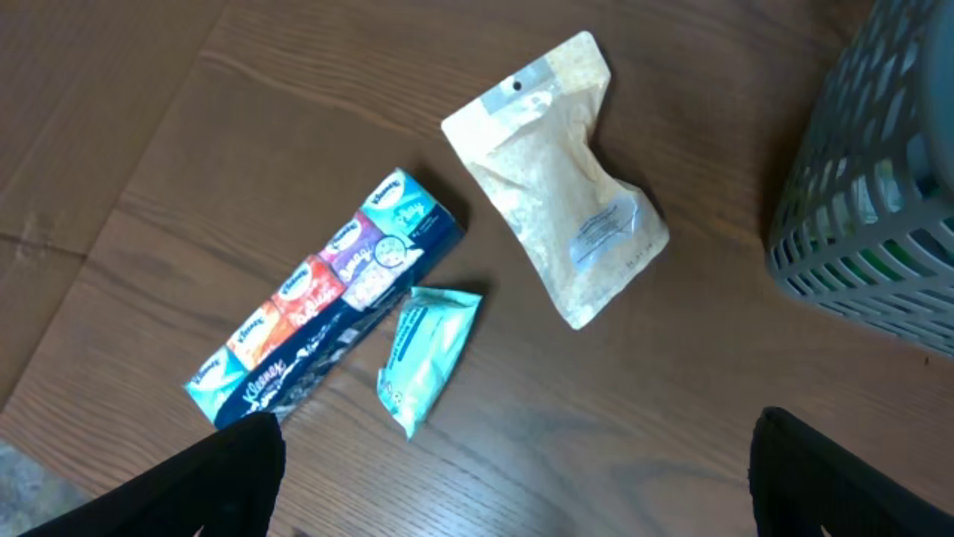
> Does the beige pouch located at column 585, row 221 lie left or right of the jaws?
Going by the photo, right.
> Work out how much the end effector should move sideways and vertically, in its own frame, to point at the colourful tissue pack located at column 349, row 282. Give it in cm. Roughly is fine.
The in-plane displacement from the gripper axis to the colourful tissue pack located at column 349, row 282 amounts to 11 cm to the left and 11 cm down.
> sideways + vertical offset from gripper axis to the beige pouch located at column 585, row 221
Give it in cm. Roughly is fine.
To line the gripper up with the beige pouch located at column 585, row 221 in its own frame, it should move 9 cm to the right and 7 cm down.
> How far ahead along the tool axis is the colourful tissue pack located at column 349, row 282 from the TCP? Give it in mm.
Something like 285 mm.
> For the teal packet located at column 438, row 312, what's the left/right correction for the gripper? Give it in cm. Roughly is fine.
For the teal packet located at column 438, row 312: 3 cm to the left.
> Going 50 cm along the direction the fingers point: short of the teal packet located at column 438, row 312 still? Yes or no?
No.
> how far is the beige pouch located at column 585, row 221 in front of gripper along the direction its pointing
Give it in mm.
The beige pouch located at column 585, row 221 is 302 mm ahead.
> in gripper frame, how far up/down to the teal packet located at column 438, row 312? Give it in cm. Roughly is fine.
The up/down offset of the teal packet located at column 438, row 312 from the tool axis, in the tool frame, is 13 cm down.
